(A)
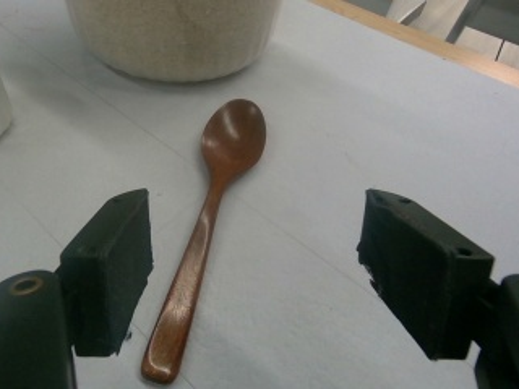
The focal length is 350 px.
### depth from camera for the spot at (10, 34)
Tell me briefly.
Roughly 292 mm.

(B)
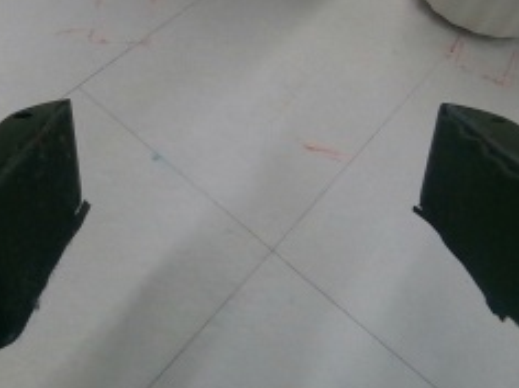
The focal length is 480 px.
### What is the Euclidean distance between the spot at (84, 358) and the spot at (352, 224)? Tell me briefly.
Estimated: 91 mm.

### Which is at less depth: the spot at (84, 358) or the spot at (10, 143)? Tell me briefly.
The spot at (10, 143).

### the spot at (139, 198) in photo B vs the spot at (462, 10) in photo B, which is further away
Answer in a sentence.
The spot at (462, 10) in photo B is the more distant one.

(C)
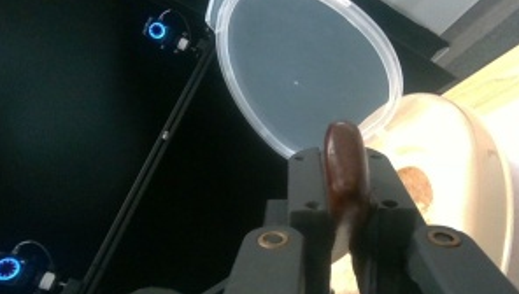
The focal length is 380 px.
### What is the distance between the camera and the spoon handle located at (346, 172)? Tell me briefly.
About 82 mm from the camera.

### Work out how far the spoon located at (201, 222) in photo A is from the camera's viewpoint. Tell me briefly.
Roughly 192 mm from the viewpoint.

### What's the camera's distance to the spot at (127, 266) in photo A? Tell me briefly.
Close to 77 mm.

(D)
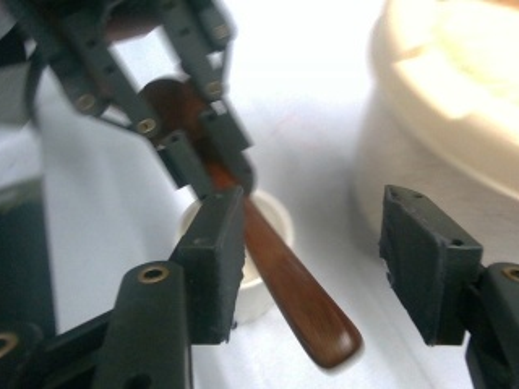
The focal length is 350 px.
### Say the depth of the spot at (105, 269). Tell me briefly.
252 mm.

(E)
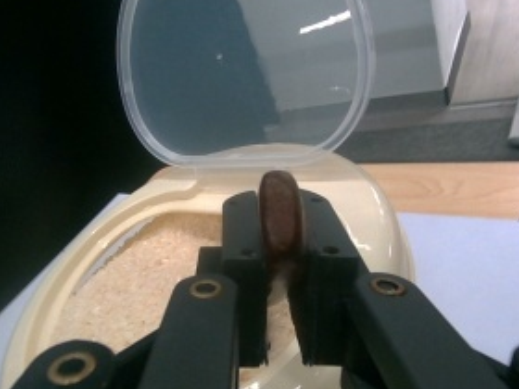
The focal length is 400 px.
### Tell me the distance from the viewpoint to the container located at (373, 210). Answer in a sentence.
I'd say 172 mm.

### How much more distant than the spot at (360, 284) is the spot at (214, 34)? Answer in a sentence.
The gap is 140 mm.

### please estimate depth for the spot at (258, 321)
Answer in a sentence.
Its depth is about 81 mm.

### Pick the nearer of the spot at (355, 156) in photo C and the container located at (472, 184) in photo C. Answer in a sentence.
It looks like the spot at (355, 156) in photo C is nearer.

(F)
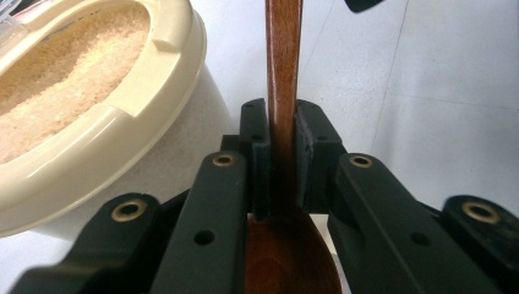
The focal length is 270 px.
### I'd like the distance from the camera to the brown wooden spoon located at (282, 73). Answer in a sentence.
It's about 95 mm away.

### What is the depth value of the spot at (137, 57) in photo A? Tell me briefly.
243 mm, roughly.

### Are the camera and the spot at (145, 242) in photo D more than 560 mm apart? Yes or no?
no

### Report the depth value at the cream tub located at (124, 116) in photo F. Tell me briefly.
About 117 mm from the camera.

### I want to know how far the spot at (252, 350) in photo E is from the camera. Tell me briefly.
About 82 mm from the camera.

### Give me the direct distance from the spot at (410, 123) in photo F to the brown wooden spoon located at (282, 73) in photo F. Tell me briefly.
About 198 mm apart.

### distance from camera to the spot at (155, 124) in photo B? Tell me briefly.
167 mm, roughly.

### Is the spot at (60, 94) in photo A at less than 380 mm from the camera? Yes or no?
yes

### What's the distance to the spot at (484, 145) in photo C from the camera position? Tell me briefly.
Roughly 162 mm.

